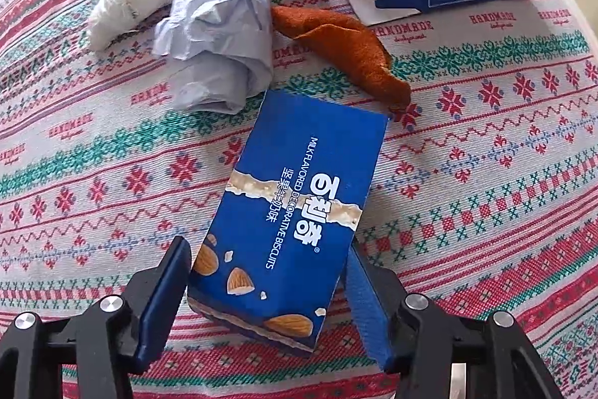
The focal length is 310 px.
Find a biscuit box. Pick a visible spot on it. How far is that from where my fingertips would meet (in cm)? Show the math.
Where the fingertips would meet: at (263, 247), depth ≈ 13.1 cm
Biscuit box: at (295, 214), depth ≈ 10.8 cm
Forward = object depth - fingertip depth = 10.8 - 13.1 = -2.3 cm
Right of the fingertips ≈ 1.1 cm
Down from the fingertips ≈ -1.8 cm
Straight-line distance = sqrt(forward^2 + right^2 + down^2) = sqrt((-2.3)^2 + 1.1^2 + (-1.8)^2) = 3.1 cm
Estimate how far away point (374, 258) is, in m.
0.127
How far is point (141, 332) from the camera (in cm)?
6.7
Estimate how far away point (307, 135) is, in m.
0.113
